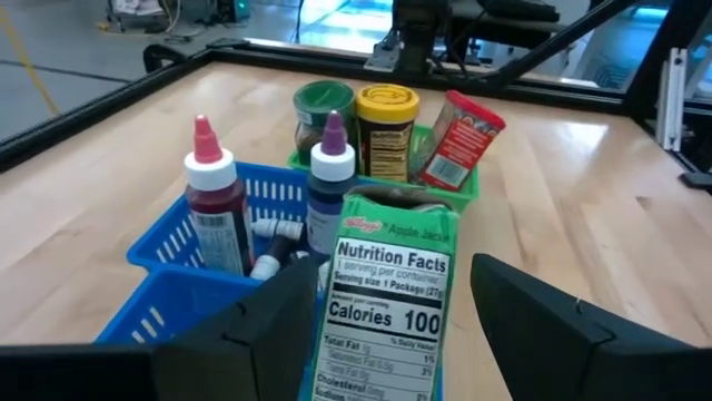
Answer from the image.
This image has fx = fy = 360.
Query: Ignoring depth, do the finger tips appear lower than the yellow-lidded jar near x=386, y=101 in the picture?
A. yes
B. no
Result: A. yes
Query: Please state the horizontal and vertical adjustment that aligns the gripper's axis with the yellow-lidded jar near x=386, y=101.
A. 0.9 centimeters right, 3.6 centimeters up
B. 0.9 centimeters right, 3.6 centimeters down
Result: A. 0.9 centimeters right, 3.6 centimeters up
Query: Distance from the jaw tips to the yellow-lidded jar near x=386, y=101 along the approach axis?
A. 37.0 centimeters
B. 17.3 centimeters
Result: B. 17.3 centimeters
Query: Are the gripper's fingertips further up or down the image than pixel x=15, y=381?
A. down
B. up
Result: B. up
